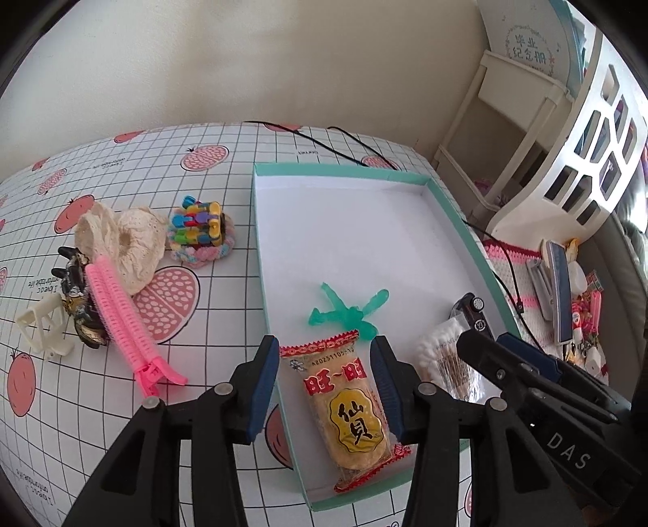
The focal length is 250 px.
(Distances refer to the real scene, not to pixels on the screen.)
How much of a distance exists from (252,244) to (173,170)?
0.555 feet

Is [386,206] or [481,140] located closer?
[386,206]

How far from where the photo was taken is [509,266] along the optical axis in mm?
298

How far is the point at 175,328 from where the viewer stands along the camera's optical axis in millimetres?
159

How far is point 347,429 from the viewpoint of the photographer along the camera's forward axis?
0.124 metres

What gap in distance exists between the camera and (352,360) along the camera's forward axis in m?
0.150

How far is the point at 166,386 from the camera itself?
0.135 metres

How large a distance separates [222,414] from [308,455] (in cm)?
10.1

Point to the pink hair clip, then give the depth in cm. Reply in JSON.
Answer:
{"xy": [126, 320], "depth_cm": 11.8}

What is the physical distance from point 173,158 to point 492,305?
434mm

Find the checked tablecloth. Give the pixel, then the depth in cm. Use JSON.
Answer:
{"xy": [227, 260], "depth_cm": 20.2}

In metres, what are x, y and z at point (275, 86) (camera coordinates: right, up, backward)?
(-0.087, 0.357, -0.356)

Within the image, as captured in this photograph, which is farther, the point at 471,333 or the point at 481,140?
the point at 481,140

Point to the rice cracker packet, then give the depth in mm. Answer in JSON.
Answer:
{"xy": [348, 410], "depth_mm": 130}

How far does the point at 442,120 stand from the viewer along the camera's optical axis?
425 mm

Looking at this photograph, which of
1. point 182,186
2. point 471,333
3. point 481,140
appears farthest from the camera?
point 481,140

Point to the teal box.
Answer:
(259, 227)

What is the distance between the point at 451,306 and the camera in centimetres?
22.1

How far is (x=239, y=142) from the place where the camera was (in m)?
0.310

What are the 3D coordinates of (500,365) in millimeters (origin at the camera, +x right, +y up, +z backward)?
(87, -42, -93)

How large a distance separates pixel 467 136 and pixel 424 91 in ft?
0.487
